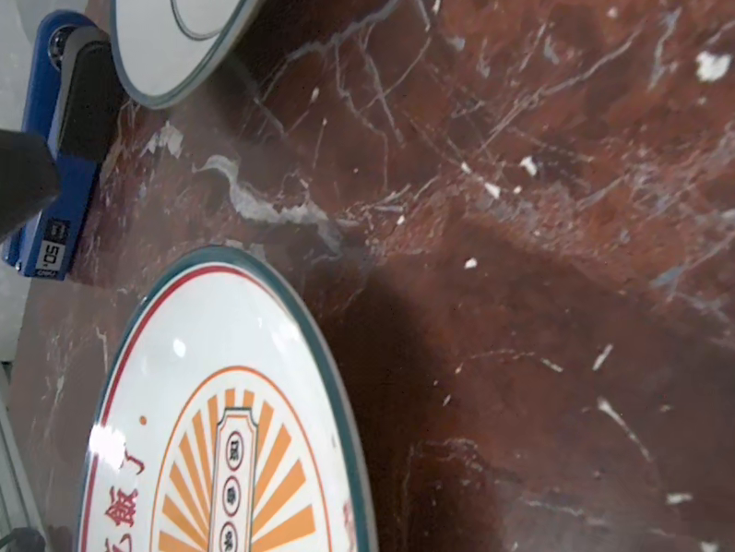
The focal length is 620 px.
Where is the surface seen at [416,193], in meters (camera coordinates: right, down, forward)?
(0.014, -0.020, 0.172)

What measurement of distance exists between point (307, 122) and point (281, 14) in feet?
0.170

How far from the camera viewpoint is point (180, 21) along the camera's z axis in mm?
309

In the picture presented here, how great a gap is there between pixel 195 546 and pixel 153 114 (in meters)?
0.211

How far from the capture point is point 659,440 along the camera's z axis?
0.107 meters

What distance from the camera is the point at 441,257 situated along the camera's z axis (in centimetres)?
16.0

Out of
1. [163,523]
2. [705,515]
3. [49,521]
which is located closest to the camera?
[705,515]

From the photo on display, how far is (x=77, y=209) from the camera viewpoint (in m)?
0.412

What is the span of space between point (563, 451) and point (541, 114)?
0.071 meters

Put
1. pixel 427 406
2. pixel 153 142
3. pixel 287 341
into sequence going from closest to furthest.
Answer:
pixel 427 406
pixel 287 341
pixel 153 142

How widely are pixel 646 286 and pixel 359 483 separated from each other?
72mm

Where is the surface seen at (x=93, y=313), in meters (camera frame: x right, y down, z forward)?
(-0.155, 0.022, 0.383)

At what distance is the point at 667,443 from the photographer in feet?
0.347

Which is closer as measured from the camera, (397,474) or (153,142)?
(397,474)

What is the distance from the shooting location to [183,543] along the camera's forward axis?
0.791 feet

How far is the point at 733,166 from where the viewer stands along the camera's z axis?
0.344 feet

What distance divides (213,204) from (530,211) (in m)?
0.171

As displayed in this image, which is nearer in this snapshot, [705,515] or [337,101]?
[705,515]

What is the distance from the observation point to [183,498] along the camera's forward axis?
24.7 cm

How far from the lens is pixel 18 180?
0.584 ft

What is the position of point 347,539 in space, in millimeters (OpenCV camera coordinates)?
(-5, 62, 155)

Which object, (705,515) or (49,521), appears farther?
(49,521)

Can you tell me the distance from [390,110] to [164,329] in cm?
12.3
